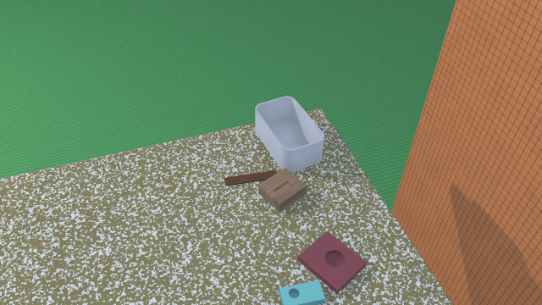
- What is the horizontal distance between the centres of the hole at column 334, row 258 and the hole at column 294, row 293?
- around 10 cm
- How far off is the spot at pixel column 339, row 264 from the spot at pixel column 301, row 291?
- around 9 cm
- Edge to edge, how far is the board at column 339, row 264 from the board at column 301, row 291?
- around 1 cm
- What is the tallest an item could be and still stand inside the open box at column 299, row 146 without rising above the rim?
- around 6 cm
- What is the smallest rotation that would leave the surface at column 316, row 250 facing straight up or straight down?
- around 0°
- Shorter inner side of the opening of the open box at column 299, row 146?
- around 9 cm
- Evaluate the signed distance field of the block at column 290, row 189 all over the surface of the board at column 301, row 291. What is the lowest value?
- around 17 cm
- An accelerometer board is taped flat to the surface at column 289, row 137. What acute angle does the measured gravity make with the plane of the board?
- around 90°
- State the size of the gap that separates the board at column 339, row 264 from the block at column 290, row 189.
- around 10 cm
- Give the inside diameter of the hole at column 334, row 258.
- around 3 cm
